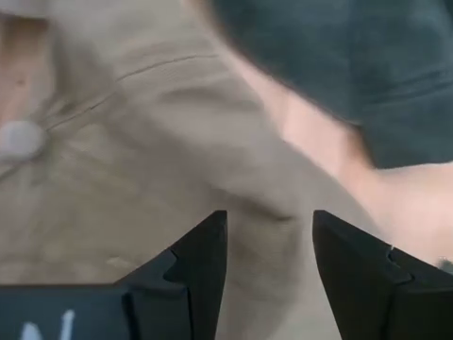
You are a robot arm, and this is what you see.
Checking alignment with the point near column 365, row 65: does the arm go left or right?
right

how far to strafe and how far to raise or lower to aim at the point near column 128, row 170
Answer in centimetres.
left 6.6, up 0.7

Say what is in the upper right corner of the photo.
It is a piece of dark green fabric.

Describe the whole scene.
A close-up, slightly blurry view shows a tan cloth item with a stitched seam filling much of the frame, and a dark green cloth item at the upper right. A pale, pinkish-tan surface shows between them. Two black gripper fingers reach in from the bottom.

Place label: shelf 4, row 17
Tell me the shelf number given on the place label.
Shelf 4

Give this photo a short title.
Gripper above tan and green fabric

Teleop check: in the wrist view, should I jog up or down to line up with the point near column 365, row 65, and how far (centimetres)?
up 5.4

